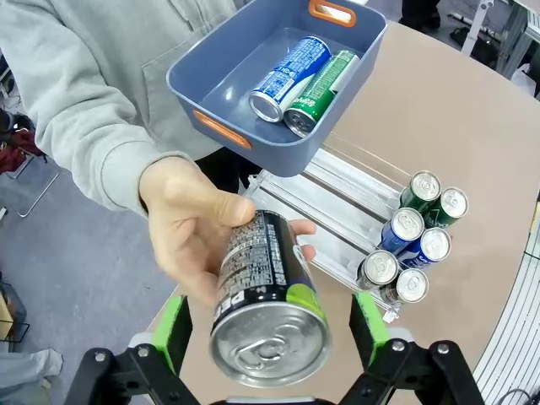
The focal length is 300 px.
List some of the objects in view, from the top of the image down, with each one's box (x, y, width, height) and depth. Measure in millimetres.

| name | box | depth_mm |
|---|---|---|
| blue plastic basket | [167, 0, 219, 177] | 399 |
| blue can | [249, 36, 83, 86] | 344 |
| green can | [284, 50, 76, 88] | 331 |
| metal rack | [246, 134, 164, 188] | 591 |
| green can | [400, 170, 41, 43] | 439 |
| green can | [424, 187, 45, 42] | 422 |
| blue can | [378, 208, 46, 47] | 423 |
| blue can | [398, 228, 53, 41] | 406 |

